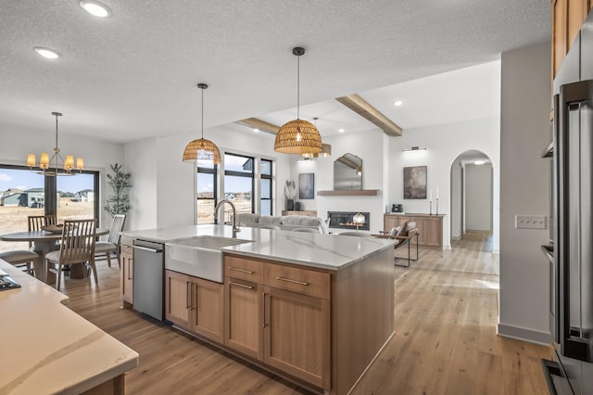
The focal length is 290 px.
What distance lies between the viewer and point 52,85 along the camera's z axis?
3326 mm

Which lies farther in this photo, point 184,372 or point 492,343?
point 492,343

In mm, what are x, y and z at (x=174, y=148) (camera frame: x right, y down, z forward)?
(-2634, -1052, 6363)

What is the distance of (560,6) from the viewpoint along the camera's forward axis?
141 centimetres

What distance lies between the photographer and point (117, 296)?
147 inches

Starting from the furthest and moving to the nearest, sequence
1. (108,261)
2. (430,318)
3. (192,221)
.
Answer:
(192,221) > (108,261) > (430,318)

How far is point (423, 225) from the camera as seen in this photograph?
7.05 m

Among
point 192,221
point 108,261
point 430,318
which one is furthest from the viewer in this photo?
point 192,221

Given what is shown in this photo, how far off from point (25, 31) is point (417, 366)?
12.8ft

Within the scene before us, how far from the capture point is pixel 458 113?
20.6 ft

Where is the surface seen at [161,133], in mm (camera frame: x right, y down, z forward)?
(-2688, -1265, 5867)

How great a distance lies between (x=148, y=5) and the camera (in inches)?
77.5

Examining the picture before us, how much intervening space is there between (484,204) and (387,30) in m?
10.4

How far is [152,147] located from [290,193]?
4287mm

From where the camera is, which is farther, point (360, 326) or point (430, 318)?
point (430, 318)

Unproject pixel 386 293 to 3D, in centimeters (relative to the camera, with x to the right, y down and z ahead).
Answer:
(75, 79, 243)

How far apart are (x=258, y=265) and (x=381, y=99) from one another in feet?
14.4

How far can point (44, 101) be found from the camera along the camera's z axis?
3842mm

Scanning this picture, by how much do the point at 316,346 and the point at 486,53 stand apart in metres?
2.87

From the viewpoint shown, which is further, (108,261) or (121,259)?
(108,261)

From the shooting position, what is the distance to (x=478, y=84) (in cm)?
464

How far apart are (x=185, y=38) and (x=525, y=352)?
3720 millimetres

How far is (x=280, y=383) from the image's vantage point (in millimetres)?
1987
